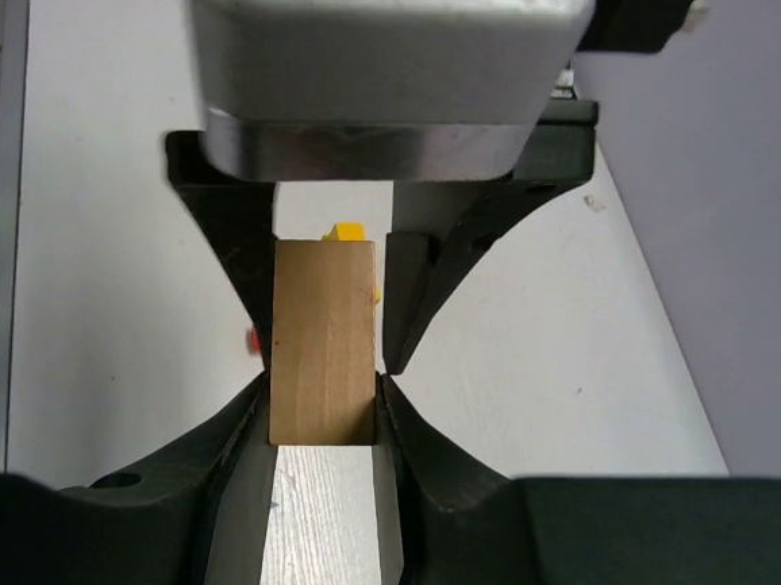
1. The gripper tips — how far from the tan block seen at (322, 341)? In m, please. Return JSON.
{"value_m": 0.026}
